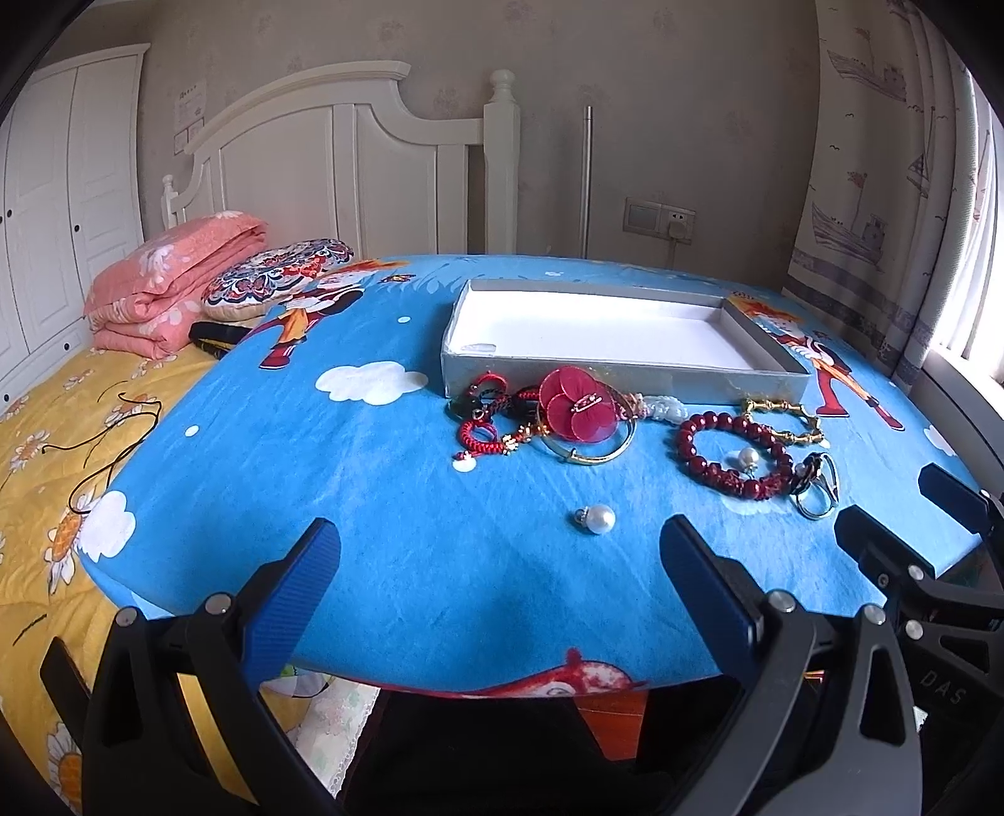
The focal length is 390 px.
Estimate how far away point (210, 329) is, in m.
0.65
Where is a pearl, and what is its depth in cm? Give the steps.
Position in the image: (597, 520)
Edges: (575, 519), (615, 519)
Size in the image = 615 - 575 = 40 px
Actual size ≈ 1.9 cm
Depth = focal length × actual size / size in the image = 390 × 1.9 / 40 = 18.5 cm
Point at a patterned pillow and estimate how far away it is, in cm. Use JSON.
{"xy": [242, 293], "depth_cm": 61.1}
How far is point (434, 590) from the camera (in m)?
0.15
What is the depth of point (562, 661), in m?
0.12
